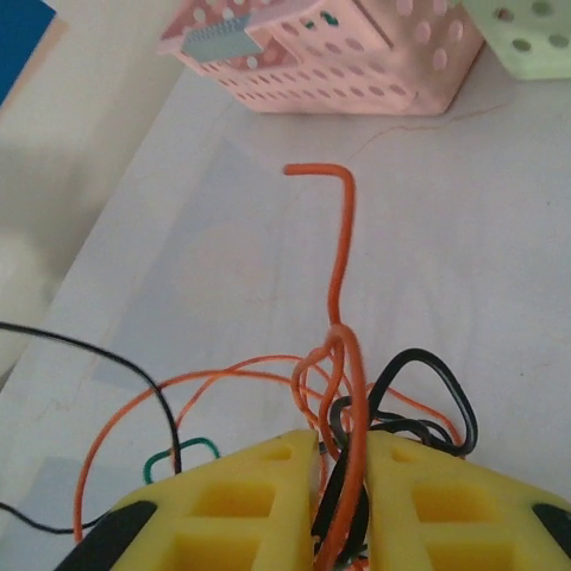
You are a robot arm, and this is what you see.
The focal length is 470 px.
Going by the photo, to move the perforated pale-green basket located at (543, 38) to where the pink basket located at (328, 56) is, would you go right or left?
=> left
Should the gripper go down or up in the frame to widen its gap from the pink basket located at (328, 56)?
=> down
